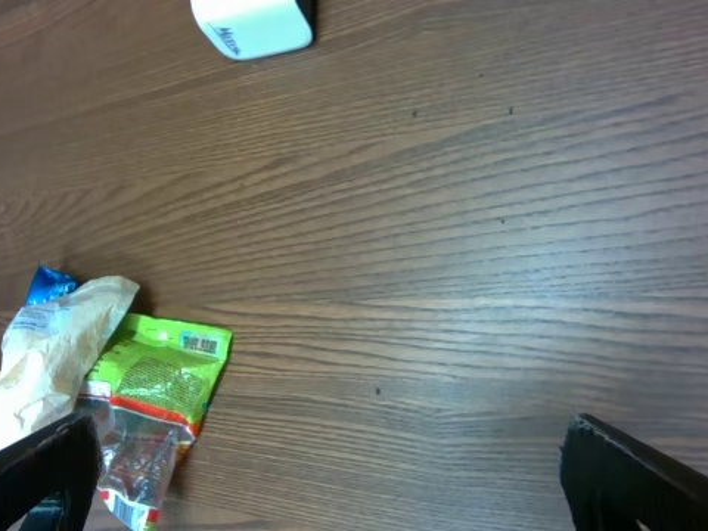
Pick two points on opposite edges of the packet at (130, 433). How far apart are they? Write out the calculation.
True size ≈ 14.6 cm
Edges: (104, 502), (174, 321)
Size in pixels = √((174 - 104)² + (502 - 321)²) = 194 px
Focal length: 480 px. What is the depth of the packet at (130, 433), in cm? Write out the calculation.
Distance from the camera = focal length × true size / size in pixels = 480 × 14.6 / 194 = 36.1 cm
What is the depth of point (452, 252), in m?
0.33
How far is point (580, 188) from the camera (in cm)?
29.9
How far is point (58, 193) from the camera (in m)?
0.51
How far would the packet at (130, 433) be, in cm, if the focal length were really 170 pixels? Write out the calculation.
Distance from the camera = focal length × true size / size in pixels = 170 × 14.6 / 194 = 12.8 cm
